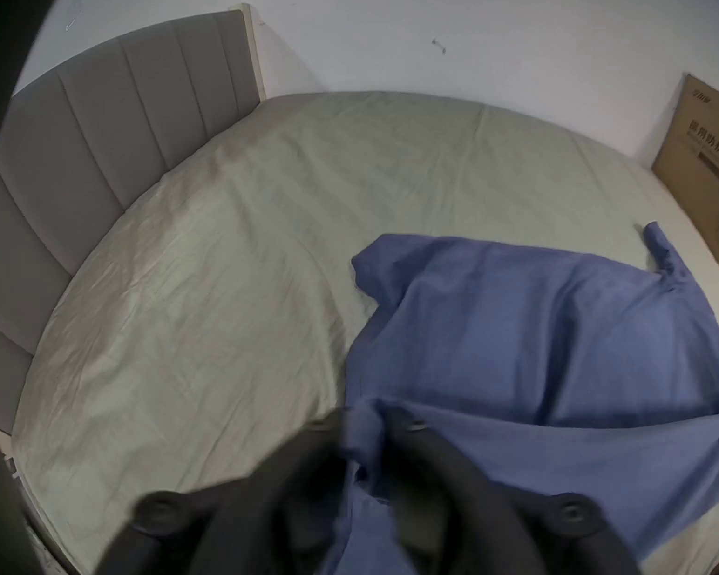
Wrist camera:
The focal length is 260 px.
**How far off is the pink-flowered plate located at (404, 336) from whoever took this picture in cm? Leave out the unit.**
can't see any pink-flowered plate

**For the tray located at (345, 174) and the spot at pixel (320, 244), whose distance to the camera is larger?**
not in view

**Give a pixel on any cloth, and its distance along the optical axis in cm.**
(550, 333), 16.6 cm

